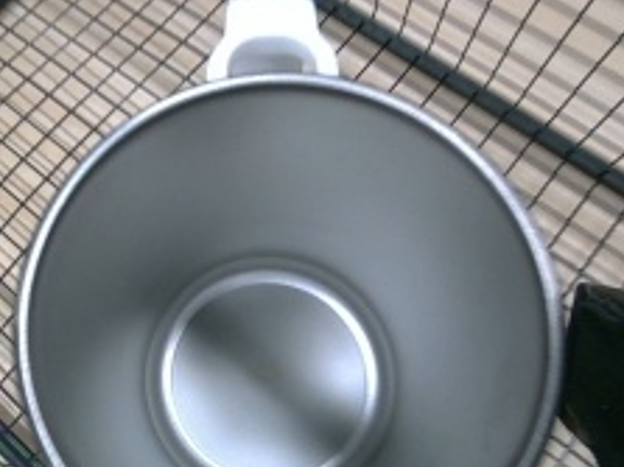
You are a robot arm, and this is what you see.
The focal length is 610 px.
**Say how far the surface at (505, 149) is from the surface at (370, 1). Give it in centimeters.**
8.0

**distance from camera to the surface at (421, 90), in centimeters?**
24.1

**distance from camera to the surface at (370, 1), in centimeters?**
25.4

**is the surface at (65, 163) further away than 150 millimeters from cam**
yes

